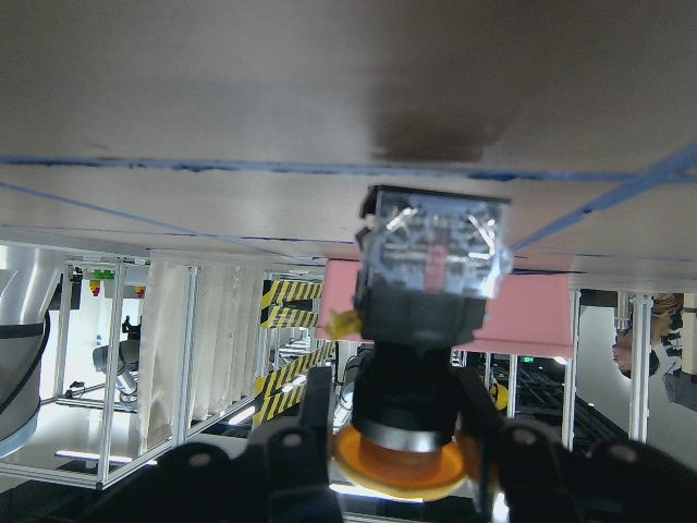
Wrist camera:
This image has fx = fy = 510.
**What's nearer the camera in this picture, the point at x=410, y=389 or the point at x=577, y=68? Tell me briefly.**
The point at x=577, y=68 is closest.

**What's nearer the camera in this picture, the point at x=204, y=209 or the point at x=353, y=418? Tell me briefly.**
The point at x=353, y=418 is closest.

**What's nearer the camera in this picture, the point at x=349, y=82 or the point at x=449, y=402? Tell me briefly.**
The point at x=349, y=82 is closest.

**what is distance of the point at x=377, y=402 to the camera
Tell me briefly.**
The point at x=377, y=402 sits about 13.4 centimetres away.

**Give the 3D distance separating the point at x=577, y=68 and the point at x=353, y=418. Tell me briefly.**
They're about 10.2 centimetres apart.

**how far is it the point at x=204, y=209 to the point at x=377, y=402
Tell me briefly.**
It comes to 15.9 centimetres.

